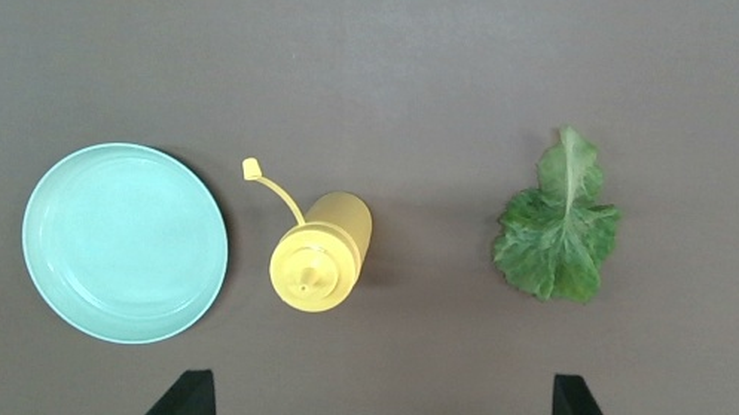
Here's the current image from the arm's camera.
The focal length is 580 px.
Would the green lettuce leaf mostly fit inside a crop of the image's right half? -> Yes.
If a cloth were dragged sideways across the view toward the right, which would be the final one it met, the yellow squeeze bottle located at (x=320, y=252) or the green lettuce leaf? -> The green lettuce leaf.
